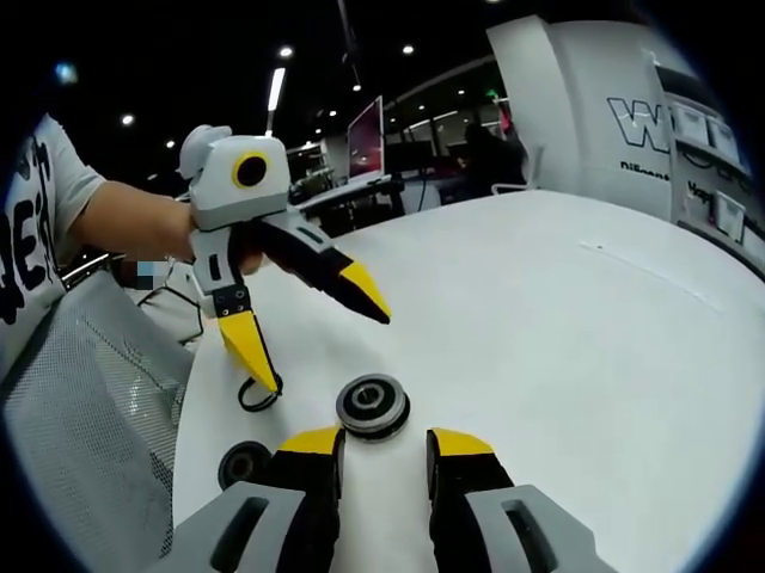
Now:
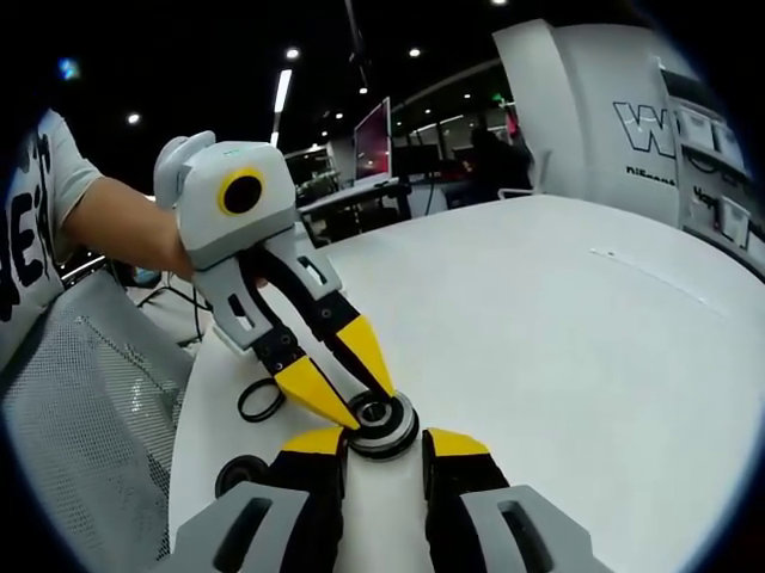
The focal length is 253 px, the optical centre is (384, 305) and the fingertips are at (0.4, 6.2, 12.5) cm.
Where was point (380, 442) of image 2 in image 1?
[373, 423]
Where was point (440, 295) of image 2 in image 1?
[433, 288]
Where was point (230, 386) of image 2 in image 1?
[230, 377]
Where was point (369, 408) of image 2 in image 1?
[363, 392]
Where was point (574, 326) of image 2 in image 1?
[565, 318]
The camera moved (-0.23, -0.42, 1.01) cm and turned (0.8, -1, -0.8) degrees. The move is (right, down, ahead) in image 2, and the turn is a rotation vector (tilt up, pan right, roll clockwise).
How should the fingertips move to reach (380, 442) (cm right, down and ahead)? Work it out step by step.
In image 1: (373, 423)
Lens distortion: too large to triangulate
Depth by eye: about 11.3 cm
Right of the camera: about -0.2 cm
Down from the camera: about 6.8 cm
Offset = (right, down, depth) - fingertips = (-0.2, 6.8, 11.3) - (0.4, 6.2, 12.5) = (-0.6, 0.6, -1.2) cm
If I closed now, would that point be between the fingertips? yes
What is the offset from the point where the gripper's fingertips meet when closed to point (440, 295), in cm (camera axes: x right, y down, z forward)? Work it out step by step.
In image 1: (433, 288)
Lens distortion: small
Without the rotation = (433, 288) rotated by (-0.8, 1, 0.8) degrees = (438, 292)
Shift in y = 292 - 295 = -3 px, too small to triangulate
Depth by eye: about 26.8 cm
Right of the camera = (x - centre x) * depth / focal length = (440 - 384) * 26.8 / 253 = 5.9 cm
Down from the camera = (y - centre y) * depth / focal length = (295 - 305) * 26.8 / 253 = -1.1 cm
Offset = (right, down, depth) - fingertips = (5.9, -1.1, 26.8) - (0.4, 6.2, 12.5) = (5.5, -7.3, 14.3) cm
If I closed now, would that point be between the fingertips? no
